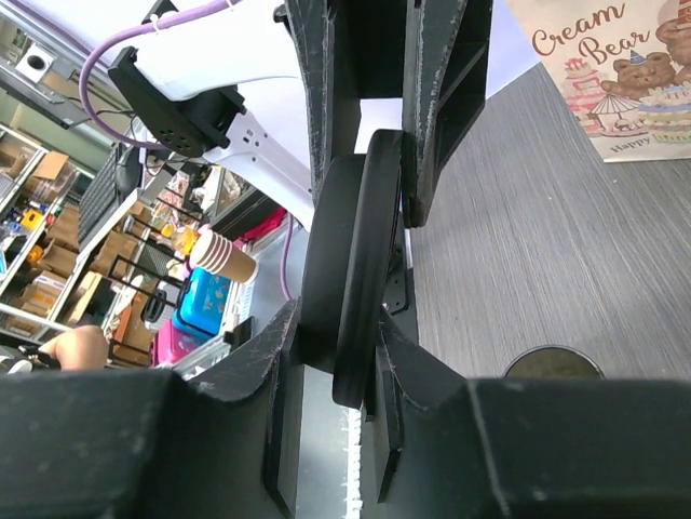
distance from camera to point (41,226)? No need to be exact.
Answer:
365 cm
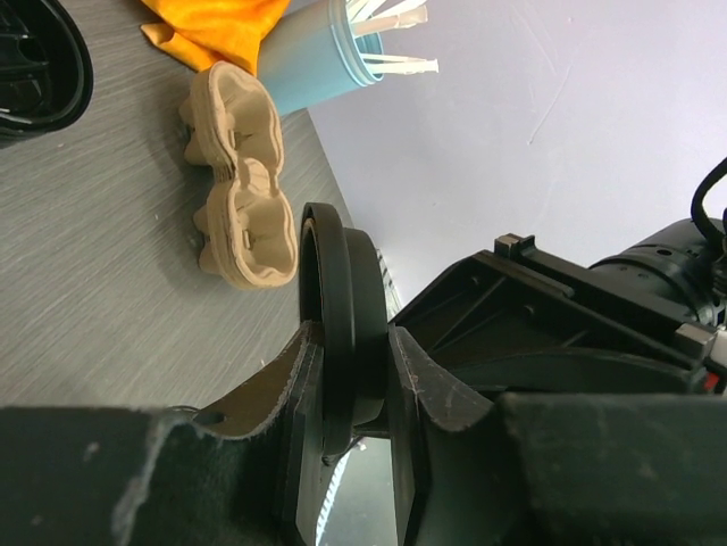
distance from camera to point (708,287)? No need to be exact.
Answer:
20 cm
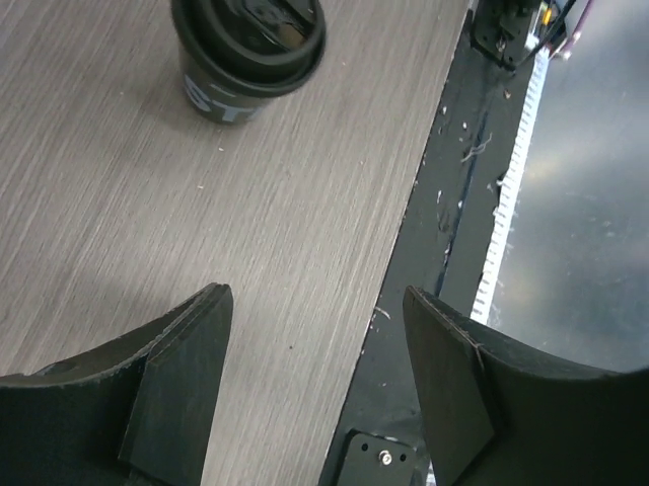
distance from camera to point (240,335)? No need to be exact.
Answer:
30 cm
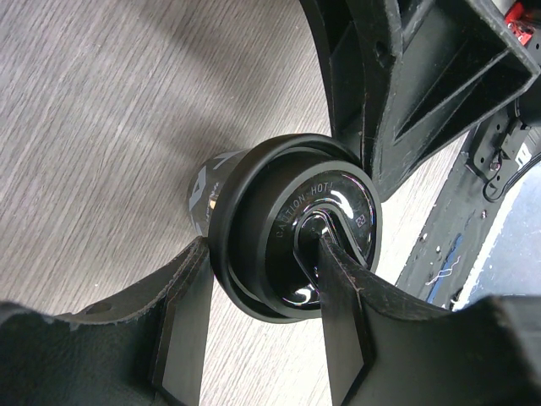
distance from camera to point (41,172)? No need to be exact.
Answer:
18 cm
